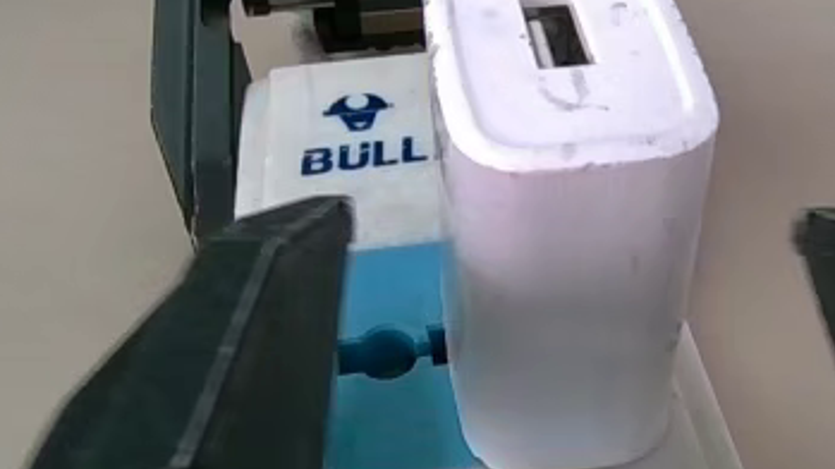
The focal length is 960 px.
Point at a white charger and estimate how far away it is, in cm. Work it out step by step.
Location: (563, 216)
Opposite edges: (444, 206), (707, 187)
Apparent size = √((707 − 444)² + (206 − 187)²) = 264 px
Actual size ≈ 2.7 cm
Depth = focal length × actual size ÷ apparent size = 960 × 2.7 ÷ 264 = 9.8 cm
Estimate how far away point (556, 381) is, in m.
0.108
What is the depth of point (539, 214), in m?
0.094
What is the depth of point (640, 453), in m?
0.119
